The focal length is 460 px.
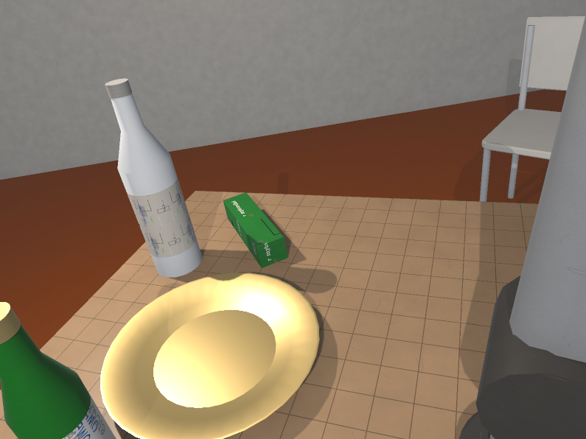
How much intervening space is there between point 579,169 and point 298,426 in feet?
1.235

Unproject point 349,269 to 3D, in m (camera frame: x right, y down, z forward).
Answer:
(0.084, 0.075, 0.682)

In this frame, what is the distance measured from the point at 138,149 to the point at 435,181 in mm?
2182

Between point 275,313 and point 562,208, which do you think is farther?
point 275,313

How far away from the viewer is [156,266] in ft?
2.403

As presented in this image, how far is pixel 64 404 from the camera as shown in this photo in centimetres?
36.8

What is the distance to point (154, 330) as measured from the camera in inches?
24.31

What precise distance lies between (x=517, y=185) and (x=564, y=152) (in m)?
2.411

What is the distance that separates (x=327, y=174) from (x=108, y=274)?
1371 mm

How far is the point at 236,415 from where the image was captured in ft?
1.589

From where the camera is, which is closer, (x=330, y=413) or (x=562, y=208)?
(x=562, y=208)

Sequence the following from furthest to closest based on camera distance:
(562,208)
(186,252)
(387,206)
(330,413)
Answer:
(387,206)
(186,252)
(330,413)
(562,208)

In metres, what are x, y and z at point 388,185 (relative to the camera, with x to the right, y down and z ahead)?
(0.541, -0.189, 2.596)

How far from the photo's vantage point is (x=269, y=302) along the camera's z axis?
0.630 metres

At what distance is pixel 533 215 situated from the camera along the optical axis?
730mm

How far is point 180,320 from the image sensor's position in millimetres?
633

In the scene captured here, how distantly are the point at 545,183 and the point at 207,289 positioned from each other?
0.504 metres

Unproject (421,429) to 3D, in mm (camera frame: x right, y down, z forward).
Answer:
(127, 209, 457)

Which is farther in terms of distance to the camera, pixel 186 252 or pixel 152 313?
pixel 186 252

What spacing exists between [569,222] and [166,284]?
0.598m

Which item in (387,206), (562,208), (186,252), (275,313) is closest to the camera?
(562,208)

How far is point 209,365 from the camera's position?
0.560m

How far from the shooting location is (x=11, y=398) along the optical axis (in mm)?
352
